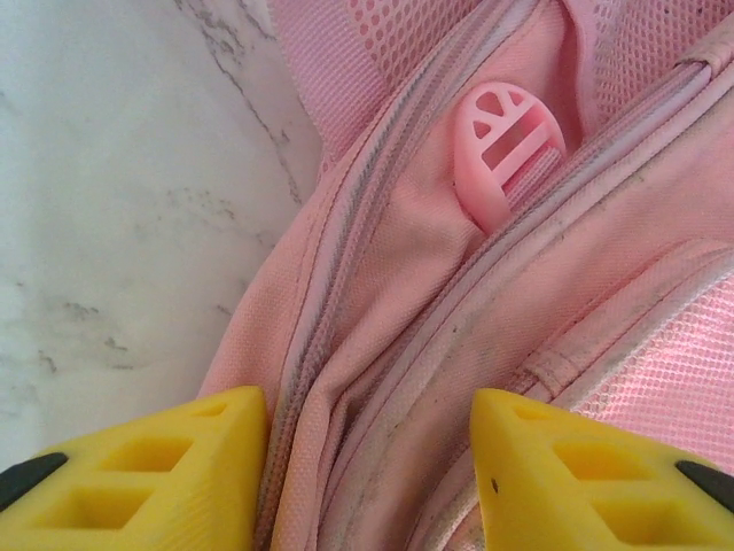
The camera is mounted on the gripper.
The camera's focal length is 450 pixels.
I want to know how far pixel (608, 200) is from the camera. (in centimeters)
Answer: approximately 11.0 centimeters
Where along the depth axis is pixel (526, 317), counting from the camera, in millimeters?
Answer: approximately 111 millimeters
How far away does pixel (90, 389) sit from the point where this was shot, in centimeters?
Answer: approximately 9.3 centimeters
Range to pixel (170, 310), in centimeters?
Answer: approximately 10.2 centimeters
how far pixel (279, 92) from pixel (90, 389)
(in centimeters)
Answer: approximately 8.1 centimeters
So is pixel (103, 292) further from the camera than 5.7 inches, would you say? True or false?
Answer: false
